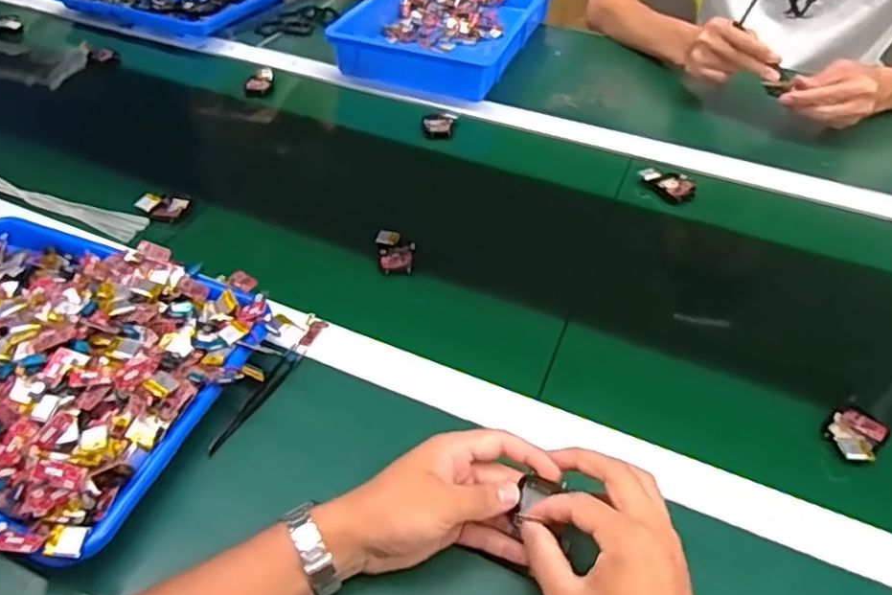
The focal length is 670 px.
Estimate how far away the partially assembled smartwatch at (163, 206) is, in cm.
73.2
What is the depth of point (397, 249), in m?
0.669
